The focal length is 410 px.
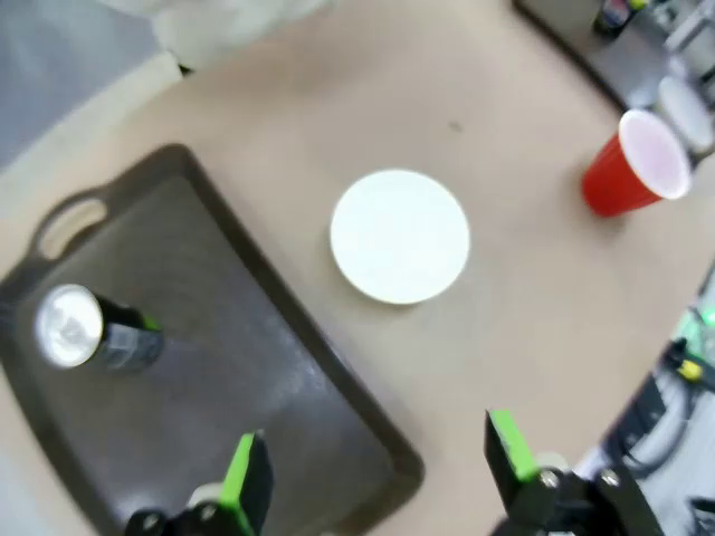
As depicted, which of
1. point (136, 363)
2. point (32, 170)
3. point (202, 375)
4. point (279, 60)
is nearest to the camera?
point (136, 363)

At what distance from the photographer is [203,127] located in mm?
373

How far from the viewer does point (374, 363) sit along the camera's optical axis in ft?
1.12

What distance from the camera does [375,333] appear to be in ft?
1.14

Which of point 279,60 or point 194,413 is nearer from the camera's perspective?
point 194,413

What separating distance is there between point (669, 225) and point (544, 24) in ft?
1.07

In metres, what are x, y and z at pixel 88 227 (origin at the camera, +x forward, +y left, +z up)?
(0.331, 0.259, 0.045)

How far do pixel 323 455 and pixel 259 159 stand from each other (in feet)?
0.90

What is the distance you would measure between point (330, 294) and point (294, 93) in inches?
8.51

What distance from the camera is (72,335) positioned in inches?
8.09

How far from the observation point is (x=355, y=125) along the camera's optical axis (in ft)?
1.29

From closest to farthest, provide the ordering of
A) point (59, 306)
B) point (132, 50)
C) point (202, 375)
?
point (59, 306) → point (202, 375) → point (132, 50)

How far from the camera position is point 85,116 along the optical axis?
3.823 ft

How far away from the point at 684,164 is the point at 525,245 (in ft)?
0.67

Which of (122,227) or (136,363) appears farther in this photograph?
(122,227)

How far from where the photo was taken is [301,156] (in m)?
0.38

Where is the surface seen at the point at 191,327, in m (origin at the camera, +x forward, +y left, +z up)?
(0.326, 0.142, -0.046)

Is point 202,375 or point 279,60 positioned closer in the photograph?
point 202,375

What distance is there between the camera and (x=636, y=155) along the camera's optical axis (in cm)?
30.4

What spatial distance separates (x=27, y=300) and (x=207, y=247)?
20.7 centimetres

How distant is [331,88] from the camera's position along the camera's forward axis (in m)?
0.40

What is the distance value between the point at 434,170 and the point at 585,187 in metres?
0.18

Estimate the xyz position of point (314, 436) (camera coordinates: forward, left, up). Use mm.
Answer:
(318, 35, -134)
